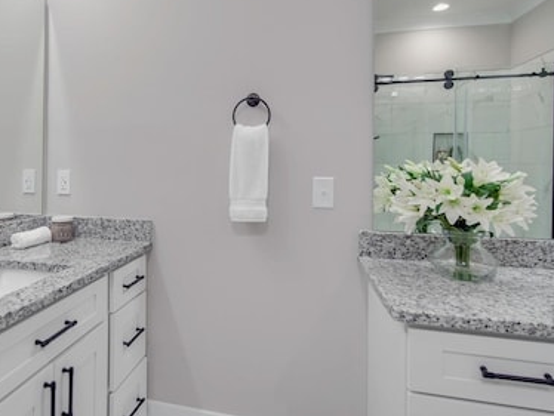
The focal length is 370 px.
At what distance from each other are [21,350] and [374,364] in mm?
1196

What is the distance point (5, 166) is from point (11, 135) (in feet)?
0.48

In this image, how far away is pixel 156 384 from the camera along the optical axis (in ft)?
5.63

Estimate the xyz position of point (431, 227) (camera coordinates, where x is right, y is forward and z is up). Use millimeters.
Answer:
(572, 1622, -59)

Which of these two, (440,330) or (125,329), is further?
(125,329)

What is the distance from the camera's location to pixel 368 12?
1502mm

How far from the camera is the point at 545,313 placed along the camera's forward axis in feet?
3.71

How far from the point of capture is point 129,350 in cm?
150

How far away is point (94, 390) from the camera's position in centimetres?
123

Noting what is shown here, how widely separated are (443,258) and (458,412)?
50 centimetres

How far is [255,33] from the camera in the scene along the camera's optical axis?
5.00 feet

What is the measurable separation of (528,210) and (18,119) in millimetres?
1992

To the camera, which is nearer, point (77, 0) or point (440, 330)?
point (440, 330)

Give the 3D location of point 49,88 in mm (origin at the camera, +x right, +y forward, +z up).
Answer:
(-1124, 1608, 591)

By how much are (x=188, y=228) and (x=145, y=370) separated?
0.67m

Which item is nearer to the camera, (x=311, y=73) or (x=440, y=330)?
(x=440, y=330)

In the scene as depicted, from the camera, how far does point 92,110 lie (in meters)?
1.61

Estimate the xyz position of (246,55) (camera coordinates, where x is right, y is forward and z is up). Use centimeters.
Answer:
(-14, 154, 66)

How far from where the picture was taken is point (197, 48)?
1.54m

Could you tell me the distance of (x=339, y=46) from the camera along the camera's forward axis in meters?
1.52

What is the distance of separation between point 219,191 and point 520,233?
114cm
